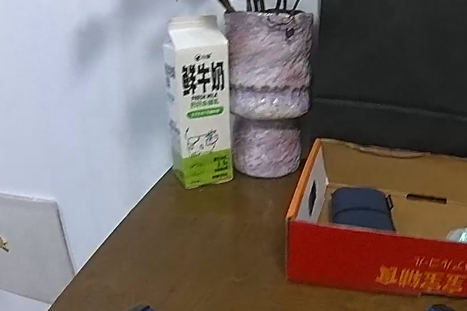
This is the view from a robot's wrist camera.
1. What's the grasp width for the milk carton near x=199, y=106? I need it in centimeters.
about 7.9 centimeters
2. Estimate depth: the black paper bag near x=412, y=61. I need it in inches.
about 20.0 inches
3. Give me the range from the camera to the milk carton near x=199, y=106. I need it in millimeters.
about 527 millimeters
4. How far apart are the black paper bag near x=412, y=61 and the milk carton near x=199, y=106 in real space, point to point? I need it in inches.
about 11.1 inches
